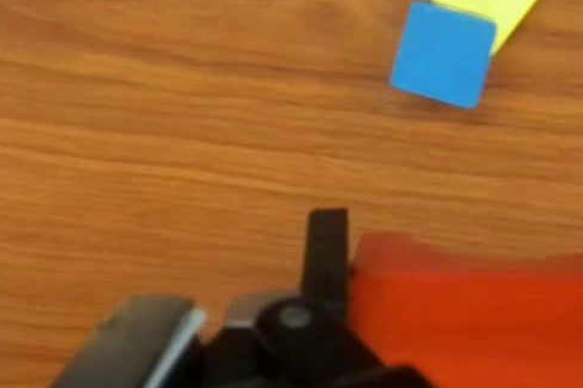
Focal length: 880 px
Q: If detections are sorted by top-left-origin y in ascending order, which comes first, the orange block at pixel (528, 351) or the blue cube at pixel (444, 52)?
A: The blue cube
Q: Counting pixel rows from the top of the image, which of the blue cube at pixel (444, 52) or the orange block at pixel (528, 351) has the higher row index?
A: The orange block
